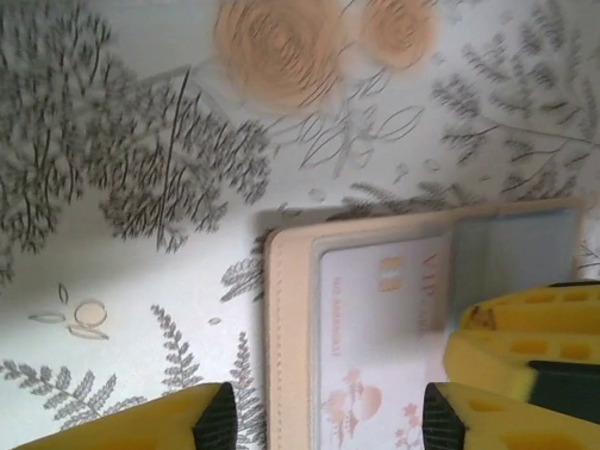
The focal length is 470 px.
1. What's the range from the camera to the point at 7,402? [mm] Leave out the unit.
115
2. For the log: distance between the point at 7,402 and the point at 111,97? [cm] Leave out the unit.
7.9
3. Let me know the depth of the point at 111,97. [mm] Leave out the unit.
115
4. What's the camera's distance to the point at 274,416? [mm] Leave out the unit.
144
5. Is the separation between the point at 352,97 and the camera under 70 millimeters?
no
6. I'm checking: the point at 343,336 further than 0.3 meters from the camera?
no
